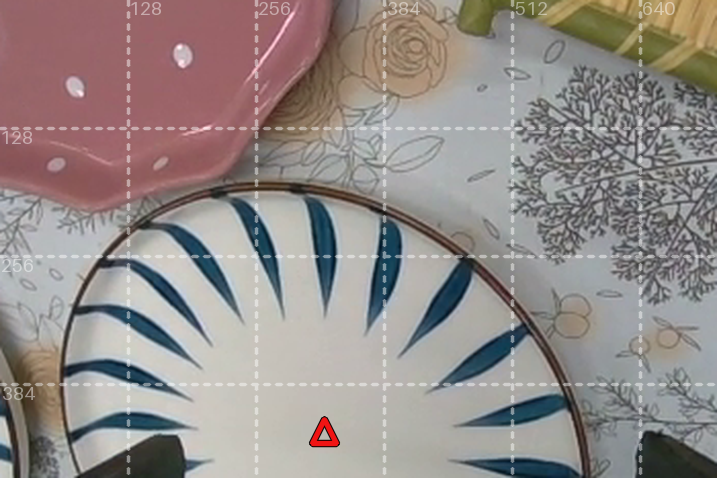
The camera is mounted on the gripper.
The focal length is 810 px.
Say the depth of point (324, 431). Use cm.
29.4 centimetres

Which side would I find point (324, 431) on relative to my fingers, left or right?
left

